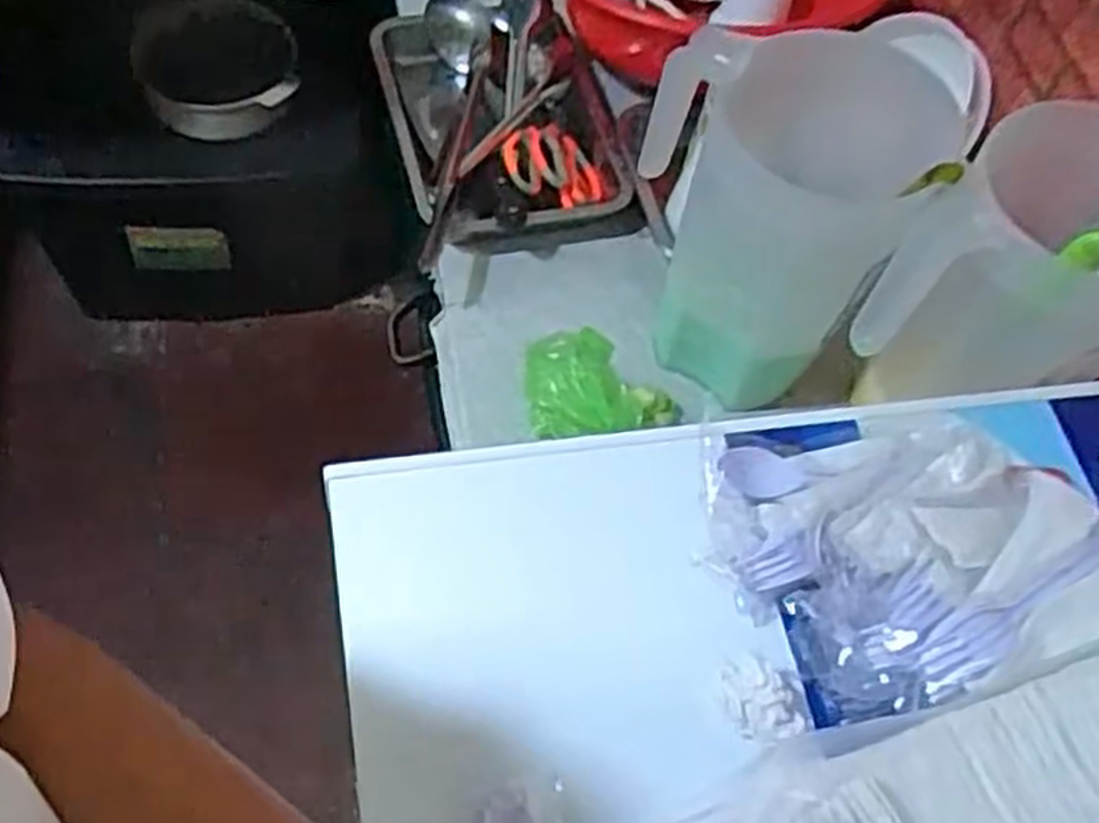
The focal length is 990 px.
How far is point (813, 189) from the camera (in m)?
0.711
